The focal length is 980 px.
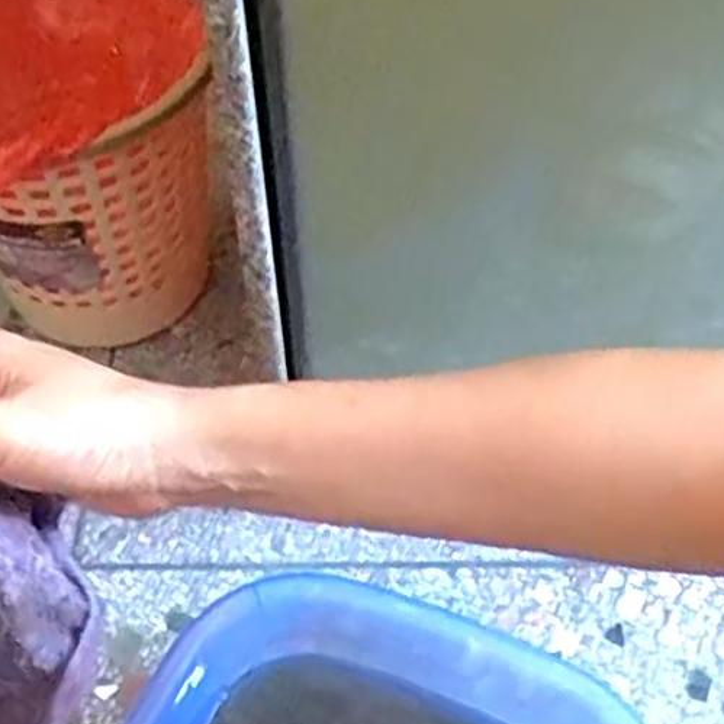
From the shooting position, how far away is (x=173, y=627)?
2.256 feet

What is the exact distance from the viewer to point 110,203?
682mm

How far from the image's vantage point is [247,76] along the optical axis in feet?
1.396

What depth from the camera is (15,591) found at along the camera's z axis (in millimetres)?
374

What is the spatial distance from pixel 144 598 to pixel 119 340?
0.226m

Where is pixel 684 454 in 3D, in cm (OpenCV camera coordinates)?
(10.2, 2.9, 31.8)

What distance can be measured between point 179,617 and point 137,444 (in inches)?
14.79

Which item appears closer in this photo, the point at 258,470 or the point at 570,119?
the point at 258,470

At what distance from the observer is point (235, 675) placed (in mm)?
586

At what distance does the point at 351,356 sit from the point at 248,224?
441 mm

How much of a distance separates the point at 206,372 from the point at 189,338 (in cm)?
3.2

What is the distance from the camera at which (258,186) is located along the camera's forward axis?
1.571 ft

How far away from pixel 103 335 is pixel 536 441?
55.5 cm

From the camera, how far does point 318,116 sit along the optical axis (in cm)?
85.5

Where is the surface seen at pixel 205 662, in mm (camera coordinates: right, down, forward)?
(-92, 176, 582)

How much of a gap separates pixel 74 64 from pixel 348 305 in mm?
318

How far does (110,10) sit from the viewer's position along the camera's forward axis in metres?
0.770

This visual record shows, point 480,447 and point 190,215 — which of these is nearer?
point 480,447

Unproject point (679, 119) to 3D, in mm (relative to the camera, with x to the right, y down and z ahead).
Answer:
(282, -216, 877)

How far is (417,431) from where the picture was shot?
0.341 metres

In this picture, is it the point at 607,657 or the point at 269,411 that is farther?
the point at 607,657

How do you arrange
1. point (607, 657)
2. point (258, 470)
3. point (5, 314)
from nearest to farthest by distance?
1. point (258, 470)
2. point (607, 657)
3. point (5, 314)

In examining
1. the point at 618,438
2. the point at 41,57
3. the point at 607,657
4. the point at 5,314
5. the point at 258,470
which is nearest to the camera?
the point at 618,438
